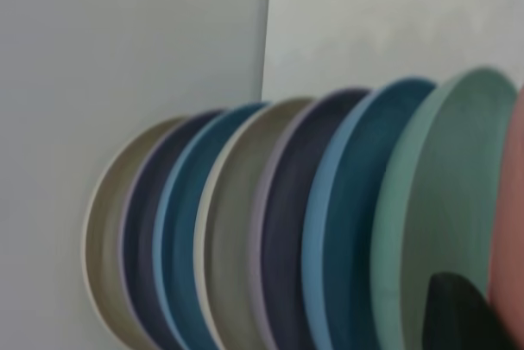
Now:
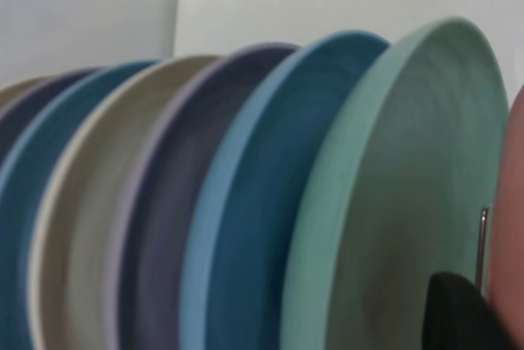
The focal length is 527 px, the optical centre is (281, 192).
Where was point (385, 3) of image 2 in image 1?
[452, 50]
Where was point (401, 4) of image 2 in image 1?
[466, 51]
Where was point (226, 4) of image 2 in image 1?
[317, 55]
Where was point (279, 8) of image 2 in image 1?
[362, 56]
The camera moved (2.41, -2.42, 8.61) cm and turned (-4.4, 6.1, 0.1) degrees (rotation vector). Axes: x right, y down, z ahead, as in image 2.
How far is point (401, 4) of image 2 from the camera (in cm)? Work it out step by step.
In image 1: (466, 51)
Lens distortion: small
Corrected for the turn = (466, 51) rotated by (4.4, -6.1, -0.1) degrees = (408, 11)
Parallax in x = 408 - 401 = 7 px, too small to triangulate
Estimated depth: about 34.1 cm
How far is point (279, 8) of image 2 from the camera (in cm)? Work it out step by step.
In image 1: (362, 56)
Lens distortion: small
Corrected for the turn = (362, 56) rotated by (4.4, -6.1, -0.1) degrees = (306, 13)
Parallax in x = 306 - 279 = 27 px
Pixels from centre = 306 - 281 = 25 px
Depth = (focal length * move right - pixels from centre * move ahead) / parallax = (527 * 2.41 - 25 * 8.61) / 27 = (1270.07 - 215.25) / 27 = 1054.82 / 27 = 39.1 cm
